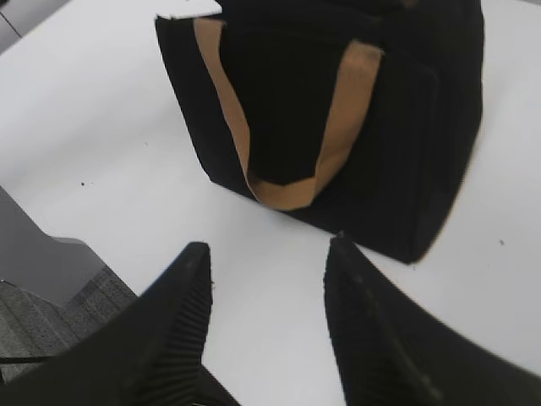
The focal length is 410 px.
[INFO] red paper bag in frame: False
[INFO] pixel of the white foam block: Not found
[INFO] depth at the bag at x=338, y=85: 28.5 centimeters
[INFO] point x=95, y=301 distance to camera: 138.1 centimeters
